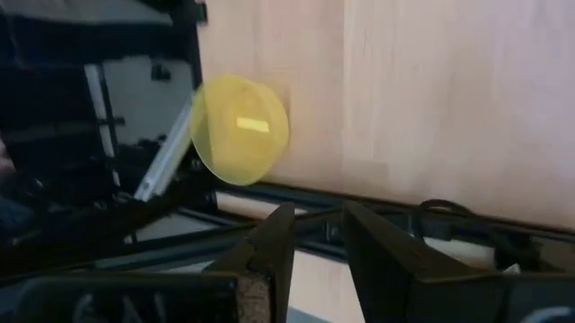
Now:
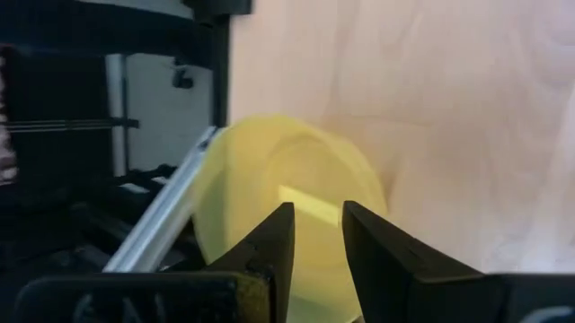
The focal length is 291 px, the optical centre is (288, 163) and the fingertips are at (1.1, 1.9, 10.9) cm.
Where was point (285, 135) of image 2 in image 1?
[234, 88]
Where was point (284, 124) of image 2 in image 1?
[233, 81]
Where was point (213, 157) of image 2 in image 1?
[198, 107]
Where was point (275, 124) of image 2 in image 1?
[229, 82]
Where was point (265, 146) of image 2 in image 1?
[226, 96]
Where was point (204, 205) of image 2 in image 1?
[197, 138]
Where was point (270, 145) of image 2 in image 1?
[228, 95]
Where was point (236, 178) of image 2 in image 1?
[213, 117]
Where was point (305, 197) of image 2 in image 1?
[249, 121]
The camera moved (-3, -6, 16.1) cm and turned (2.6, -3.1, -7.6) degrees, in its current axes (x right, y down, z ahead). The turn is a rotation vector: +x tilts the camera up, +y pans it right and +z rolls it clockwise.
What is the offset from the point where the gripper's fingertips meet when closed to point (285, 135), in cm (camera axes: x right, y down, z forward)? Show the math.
In image 1: (234, 88)
Lens distortion: small
Without the rotation = (234, 88) rotated by (-2.6, 3.1, 7.6) degrees = (260, 97)
Parallax in y = 97 - 135 = -38 px
Pixels from centre = 97 - 163 = -66 px
Depth = (focal length * move down - pixels from centre * move ahead) / parallax = (291 * (-6) - (-66) * 16.1) / (-38) = (-1746 - (-1062.6)) / (-38) = -683.4 / (-38) = 18.0 cm
Right of the camera = (x - centre x) * depth / focal length = (285 - 288) * 18.0 / 291 = -0.2 cm
Down from the camera = (y - centre y) * depth / focal length = (135 - 163) * 18.0 / 291 = -1.7 cm
Offset = (right, down, depth) - fingertips = (-0.2, -1.7, 18.0) - (1.1, 1.9, 10.9) = (-1.3, -3.6, 7.1) cm
If I closed now, would that point be between the fingertips? no
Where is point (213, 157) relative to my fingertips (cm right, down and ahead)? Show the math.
In image 1: (198, 107)
Lens distortion: small
Without the rotation = (198, 107) rotated by (-2.6, 3.1, 7.6) degrees = (223, 111)
Parallax in y = 111 - 157 = -46 px
Pixels from centre = 111 - 163 = -52 px
Depth = (focal length * move down - pixels from centre * move ahead) / parallax = (291 * (-6) - (-52) * 16.1) / (-46) = (-1746 - (-837.2)) / (-46) = -908.8 / (-46) = 19.8 cm
Right of the camera = (x - centre x) * depth / focal length = (213 - 288) * 19.8 / 291 = -5.1 cm
Down from the camera = (y - centre y) * depth / focal length = (157 - 163) * 19.8 / 291 = -0.4 cm
Offset = (right, down, depth) - fingertips = (-5.1, -0.4, 19.8) - (1.1, 1.9, 10.9) = (-6.2, -2.3, 8.9) cm
If I closed now, would that point be between the fingertips? no
